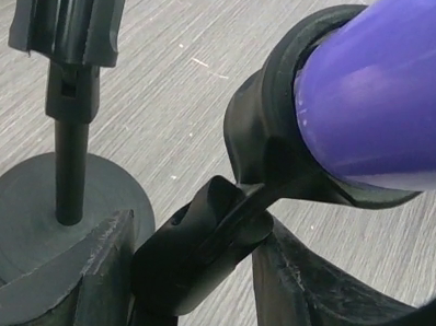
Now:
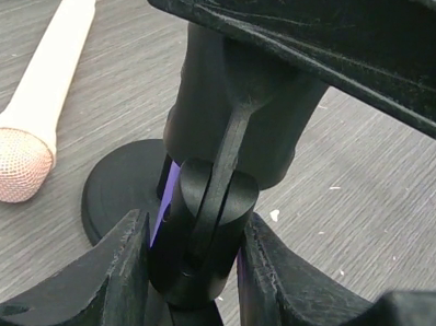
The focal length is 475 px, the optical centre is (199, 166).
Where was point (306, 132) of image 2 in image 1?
[210, 109]
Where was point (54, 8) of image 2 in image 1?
out of view
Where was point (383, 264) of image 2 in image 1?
[302, 236]
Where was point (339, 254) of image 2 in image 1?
hidden
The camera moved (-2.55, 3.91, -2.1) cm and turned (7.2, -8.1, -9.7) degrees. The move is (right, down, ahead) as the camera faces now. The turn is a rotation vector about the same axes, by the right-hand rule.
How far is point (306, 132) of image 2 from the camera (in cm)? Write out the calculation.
Match in image 1: (210, 109)
Lens distortion: small
Corrected for the turn = (210, 109) rotated by (-7.2, 8.1, 9.7) degrees = (282, 177)
Parallax in y = 177 - 132 = 45 px
Pixels from centre = 177 - 166 = 11 px
Depth = (focal length × move down - pixels from centre × move ahead) / parallax = (475 × 3.91 - 11 × (-2.1)) / 45 = (1857.25 - (-23.1)) / 45 = 1880.35 / 45 = 41.8 cm
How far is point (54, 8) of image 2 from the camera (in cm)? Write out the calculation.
Match in image 1: out of view, so can't triangulate
Depth ≈ 44.7 cm
